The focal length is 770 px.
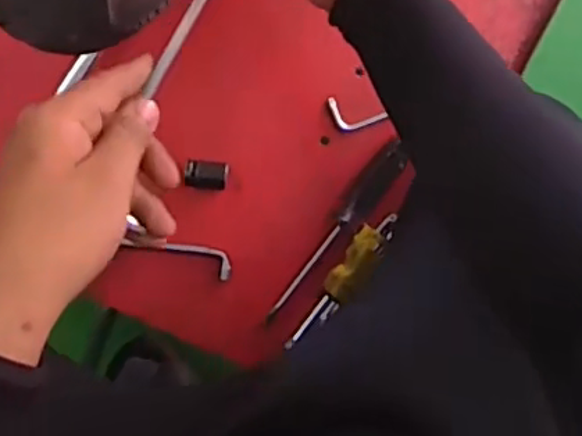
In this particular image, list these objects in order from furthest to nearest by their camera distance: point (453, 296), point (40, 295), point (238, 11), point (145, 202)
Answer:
1. point (238, 11)
2. point (453, 296)
3. point (145, 202)
4. point (40, 295)

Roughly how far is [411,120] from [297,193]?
288 mm

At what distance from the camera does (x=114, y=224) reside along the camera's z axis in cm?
37.0

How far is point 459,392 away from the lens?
20.61 inches

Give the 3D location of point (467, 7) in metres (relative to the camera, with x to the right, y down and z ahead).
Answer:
(0.176, -0.210, 0.762)

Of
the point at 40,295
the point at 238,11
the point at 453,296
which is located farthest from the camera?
the point at 238,11

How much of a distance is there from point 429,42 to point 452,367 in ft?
0.741

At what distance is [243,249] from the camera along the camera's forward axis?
2.403 ft

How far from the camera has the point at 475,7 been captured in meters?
0.762

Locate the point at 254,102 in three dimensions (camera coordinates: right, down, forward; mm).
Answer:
(-34, -110, 732)

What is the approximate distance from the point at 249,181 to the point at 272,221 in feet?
0.145

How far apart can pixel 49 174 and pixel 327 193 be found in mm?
409

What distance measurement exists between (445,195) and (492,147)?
0.150 ft

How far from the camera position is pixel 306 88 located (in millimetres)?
733

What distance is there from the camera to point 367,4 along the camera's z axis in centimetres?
45.3

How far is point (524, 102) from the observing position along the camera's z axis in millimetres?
414

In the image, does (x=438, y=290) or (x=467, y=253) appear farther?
(x=438, y=290)

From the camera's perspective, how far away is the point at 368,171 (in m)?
0.734

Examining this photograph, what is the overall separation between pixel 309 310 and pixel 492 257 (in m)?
0.319

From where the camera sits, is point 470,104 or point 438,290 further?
point 438,290

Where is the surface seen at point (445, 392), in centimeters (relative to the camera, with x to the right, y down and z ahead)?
(10.5, 11.9, 52.5)

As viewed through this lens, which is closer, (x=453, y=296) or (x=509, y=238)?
(x=509, y=238)

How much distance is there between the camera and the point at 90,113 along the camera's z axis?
382mm
